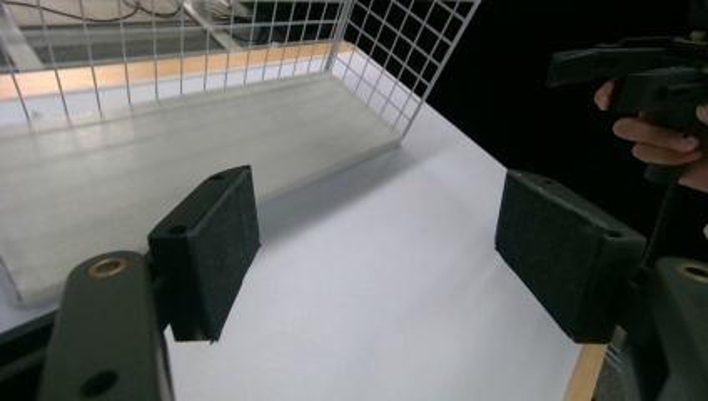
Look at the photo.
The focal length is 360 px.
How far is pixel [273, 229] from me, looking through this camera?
about 32.2 centimetres

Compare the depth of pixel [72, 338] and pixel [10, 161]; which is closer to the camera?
pixel [72, 338]

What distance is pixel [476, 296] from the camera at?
about 35.4 centimetres

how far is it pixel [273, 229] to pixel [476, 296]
about 20.6 centimetres

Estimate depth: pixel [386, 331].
about 29.5 centimetres

